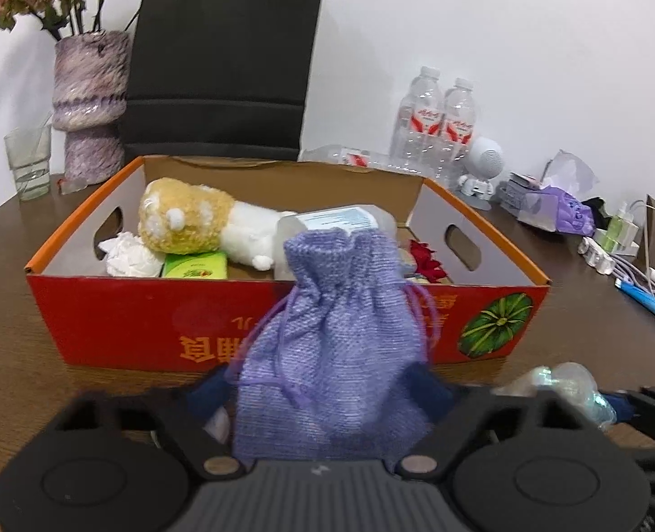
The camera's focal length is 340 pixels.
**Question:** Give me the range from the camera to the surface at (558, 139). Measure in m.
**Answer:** 0.605 meters

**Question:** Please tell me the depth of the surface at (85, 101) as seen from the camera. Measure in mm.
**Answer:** 345 millimeters

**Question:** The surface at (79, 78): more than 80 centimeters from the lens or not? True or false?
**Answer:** False

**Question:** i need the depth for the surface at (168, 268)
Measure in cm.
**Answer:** 23.2 centimeters

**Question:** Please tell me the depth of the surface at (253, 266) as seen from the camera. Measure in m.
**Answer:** 0.265 meters

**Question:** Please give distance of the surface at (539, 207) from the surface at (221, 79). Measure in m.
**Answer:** 0.556 meters

